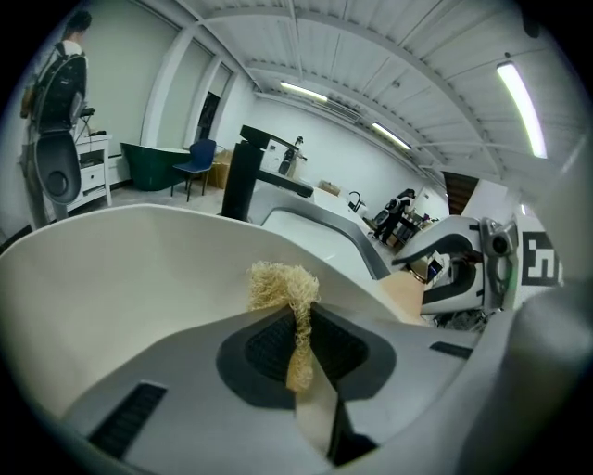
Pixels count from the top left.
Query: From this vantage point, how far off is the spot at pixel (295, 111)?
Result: 3.19 m.
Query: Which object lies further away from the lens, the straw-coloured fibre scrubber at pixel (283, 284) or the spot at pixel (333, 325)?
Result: The straw-coloured fibre scrubber at pixel (283, 284).
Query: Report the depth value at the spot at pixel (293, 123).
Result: 3.37 m.
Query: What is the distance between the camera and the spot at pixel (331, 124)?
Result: 3.32 m.
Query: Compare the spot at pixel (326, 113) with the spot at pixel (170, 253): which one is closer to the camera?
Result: The spot at pixel (170, 253).
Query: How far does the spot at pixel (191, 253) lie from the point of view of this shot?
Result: 0.11 m.
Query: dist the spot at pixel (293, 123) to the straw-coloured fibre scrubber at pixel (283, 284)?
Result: 4.57 m.
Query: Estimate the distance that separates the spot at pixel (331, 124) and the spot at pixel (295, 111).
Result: 1.09 m.
